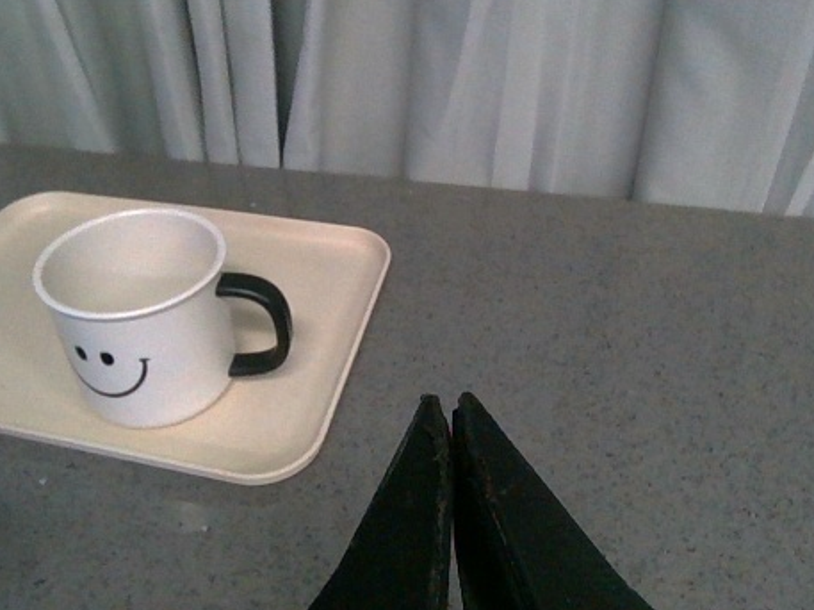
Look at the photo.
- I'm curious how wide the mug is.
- 0.091 metres or so.
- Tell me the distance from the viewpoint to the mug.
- It's 0.404 metres away.
